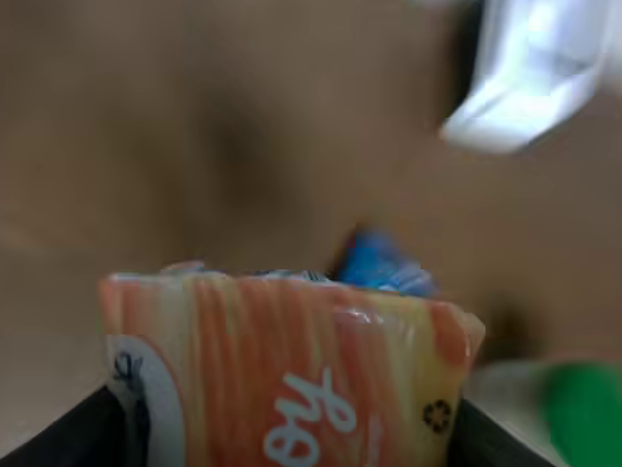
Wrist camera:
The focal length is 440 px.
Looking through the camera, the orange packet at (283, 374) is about 6.8 centimeters away.
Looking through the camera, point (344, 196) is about 33.1 centimeters away.
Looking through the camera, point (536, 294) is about 37.3 centimeters away.
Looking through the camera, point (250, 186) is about 30.6 centimeters away.
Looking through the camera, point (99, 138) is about 27.5 centimeters away.
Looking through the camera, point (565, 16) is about 35.6 centimeters away.
